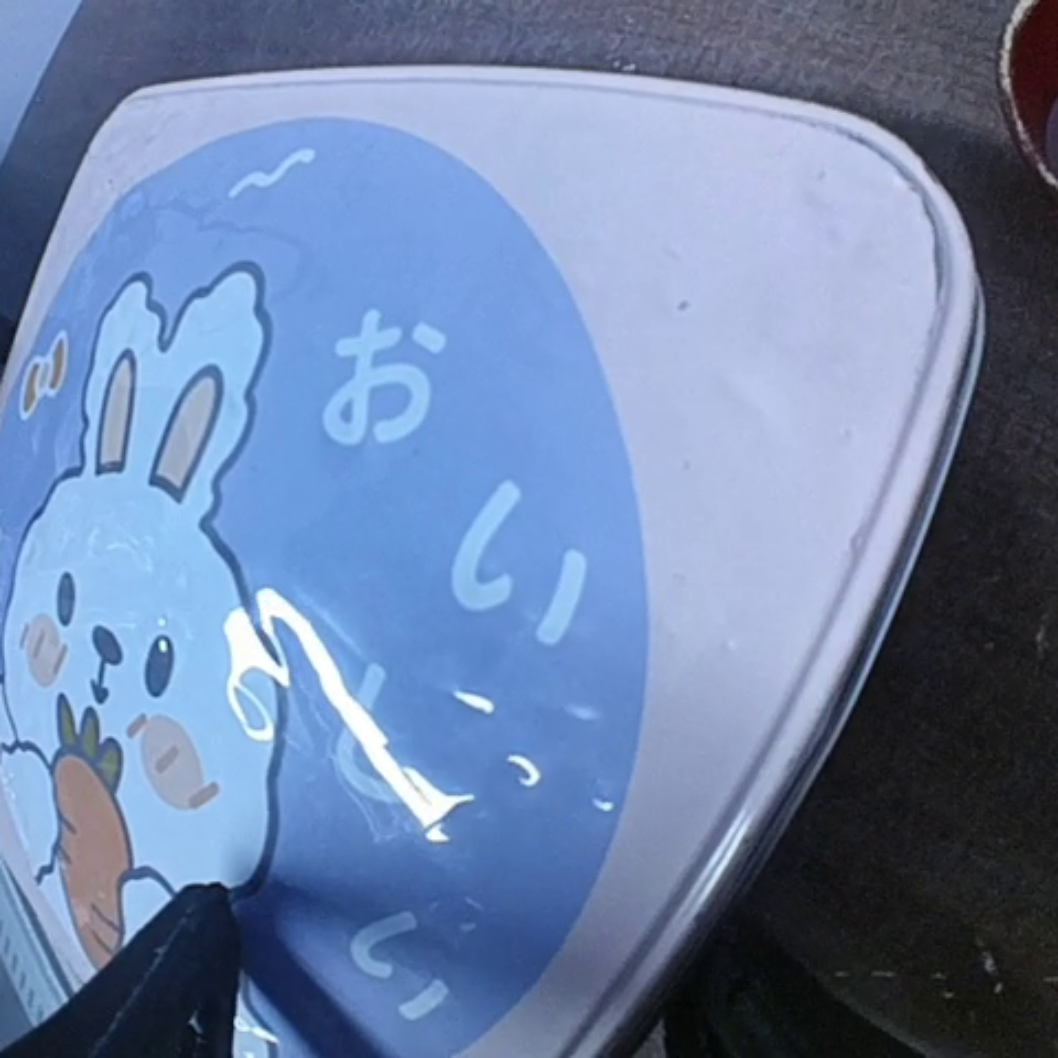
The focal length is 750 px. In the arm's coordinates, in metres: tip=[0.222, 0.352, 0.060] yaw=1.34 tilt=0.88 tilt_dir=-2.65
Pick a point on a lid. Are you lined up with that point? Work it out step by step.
Lid: pixel (470, 441)
Going straight down, the gripper lands at: (446, 923)
Gap right in the image ≈ 0.017 m
Gap up in the image ≈ 0.060 m
Image right, in the arm's axes = (cos(yaw), sin(yaw)) = (cos(1.34), sin(1.34)) = (0.229, 0.973)
Image up, in the arm's axes = (-sin(yaw), cos(yaw)) = (-0.973, 0.229)
Move = gap right · image right + gap up · image up = 0.017 · (0.229, 0.973) + 0.060 · (-0.973, 0.229) = (-0.054, 0.030) m
New position = tip + move = (0.222, 0.352) + (-0.054, 0.030) = (0.168, 0.382) m
Distance to move = √((-0.054)² + 0.030²) = 0.062 m
Lined up (within 0.02 m)? 0.062 ≥ 0.02, so no
